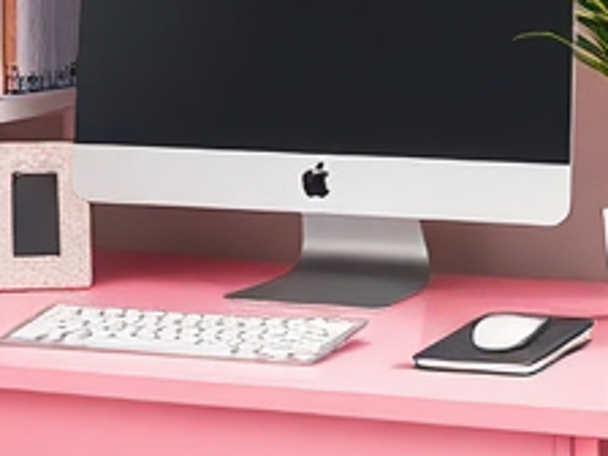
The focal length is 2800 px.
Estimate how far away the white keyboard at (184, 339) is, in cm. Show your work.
Endpoints: (15, 329), (349, 343)
Actual size ≈ 33.1 cm
Size in the image = √((349 − 15)² + (343 − 329)²) = 334 px
Distance = focal length × actual size / size in the image = 2800 × 33.1 / 334 = 277.5 cm
